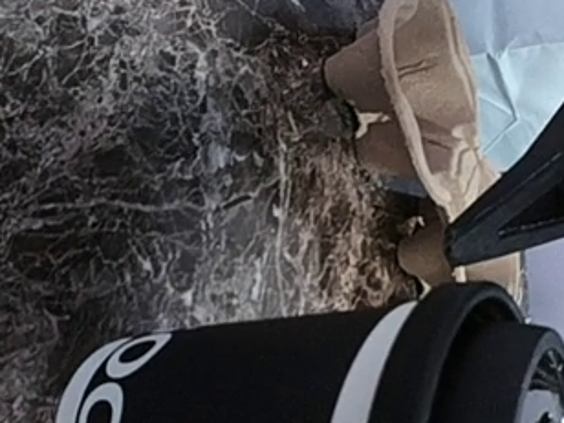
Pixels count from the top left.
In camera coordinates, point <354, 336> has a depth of 12cm.
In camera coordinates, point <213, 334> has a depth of 14cm.
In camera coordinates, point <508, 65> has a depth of 34cm.
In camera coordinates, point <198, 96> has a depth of 22cm.
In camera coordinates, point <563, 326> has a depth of 63cm.
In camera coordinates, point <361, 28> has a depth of 32cm.
